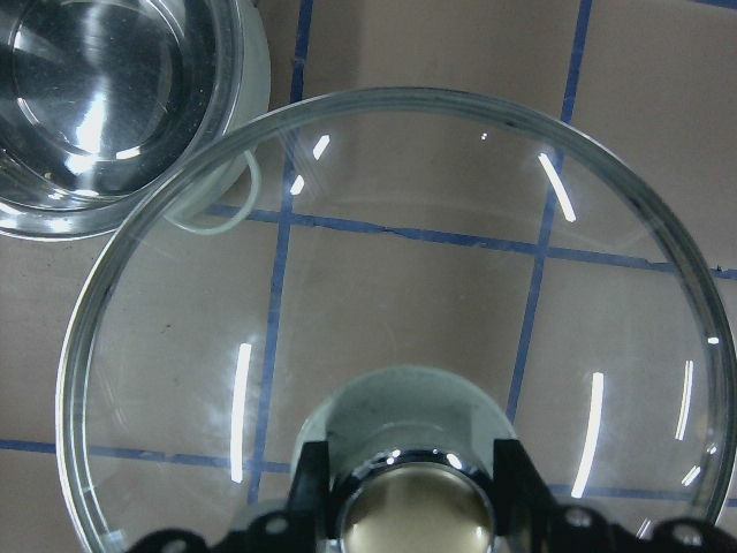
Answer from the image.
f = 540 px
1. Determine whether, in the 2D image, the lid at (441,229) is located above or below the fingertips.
above
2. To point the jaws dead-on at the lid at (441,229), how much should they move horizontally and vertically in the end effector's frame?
1.9 inches to the right / 2.7 inches up
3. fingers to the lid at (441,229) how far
approximately 13.5 inches
